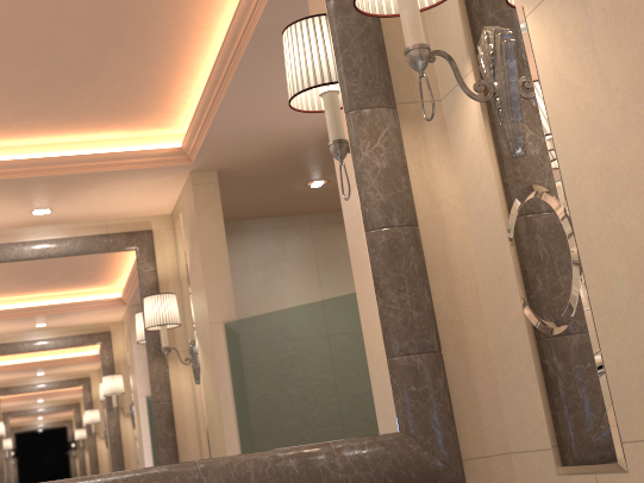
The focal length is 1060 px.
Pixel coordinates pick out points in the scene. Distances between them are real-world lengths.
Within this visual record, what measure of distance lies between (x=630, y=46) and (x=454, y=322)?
66cm

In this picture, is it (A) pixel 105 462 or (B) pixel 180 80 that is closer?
(A) pixel 105 462

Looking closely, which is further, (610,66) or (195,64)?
(195,64)

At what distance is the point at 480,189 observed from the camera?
72.7 inches

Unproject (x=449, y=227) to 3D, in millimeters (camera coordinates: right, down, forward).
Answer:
(227, -25, 1911)

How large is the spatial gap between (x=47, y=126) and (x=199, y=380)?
1.62 feet

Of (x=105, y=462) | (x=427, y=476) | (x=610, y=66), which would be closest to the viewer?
(x=610, y=66)

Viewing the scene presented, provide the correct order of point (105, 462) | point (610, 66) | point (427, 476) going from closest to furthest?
point (610, 66) < point (105, 462) < point (427, 476)

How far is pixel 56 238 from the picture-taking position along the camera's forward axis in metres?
1.71

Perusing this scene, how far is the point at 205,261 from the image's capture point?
5.79 ft

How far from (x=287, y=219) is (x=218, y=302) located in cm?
19

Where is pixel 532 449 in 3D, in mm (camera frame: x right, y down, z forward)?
(340, 335, 1765)

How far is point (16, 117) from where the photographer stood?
174cm

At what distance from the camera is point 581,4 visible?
57.8 inches

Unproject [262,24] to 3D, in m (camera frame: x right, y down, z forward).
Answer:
(-0.11, -0.39, 1.89)

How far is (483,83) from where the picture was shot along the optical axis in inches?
66.8

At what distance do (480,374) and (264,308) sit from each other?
0.40 metres

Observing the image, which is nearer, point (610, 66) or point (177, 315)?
point (610, 66)

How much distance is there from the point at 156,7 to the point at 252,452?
31.0 inches

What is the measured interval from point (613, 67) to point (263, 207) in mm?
653

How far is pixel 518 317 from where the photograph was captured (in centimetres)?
176

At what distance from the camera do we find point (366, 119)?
1877mm

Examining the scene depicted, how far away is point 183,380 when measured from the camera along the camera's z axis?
1711 millimetres
